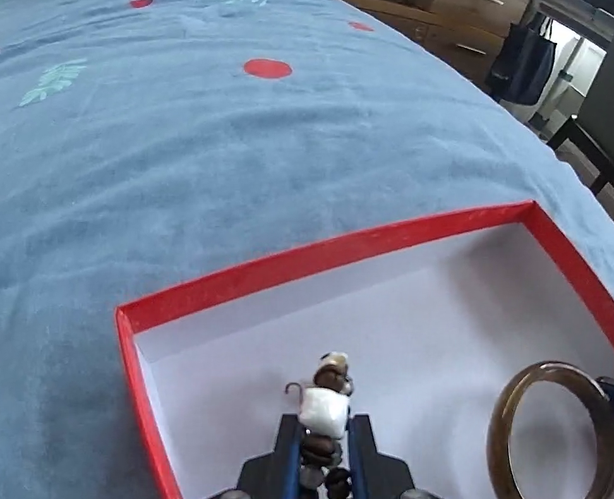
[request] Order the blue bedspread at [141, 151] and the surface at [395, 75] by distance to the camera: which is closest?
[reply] Of the blue bedspread at [141, 151] and the surface at [395, 75], the shallower in depth is the blue bedspread at [141, 151].
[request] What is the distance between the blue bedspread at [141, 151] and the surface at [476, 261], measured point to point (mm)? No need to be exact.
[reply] The distance separating the blue bedspread at [141, 151] and the surface at [476, 261] is roughly 198 millimeters.
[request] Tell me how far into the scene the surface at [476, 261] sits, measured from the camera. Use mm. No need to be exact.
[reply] The z-distance from the camera to the surface at [476, 261] is 189 millimeters.
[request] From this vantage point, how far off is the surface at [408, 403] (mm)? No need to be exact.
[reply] The surface at [408, 403] appears at a camera distance of 136 millimeters.
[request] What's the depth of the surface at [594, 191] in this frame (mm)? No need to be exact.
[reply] Along the camera's viewing axis, the surface at [594, 191] is 1113 millimeters out.
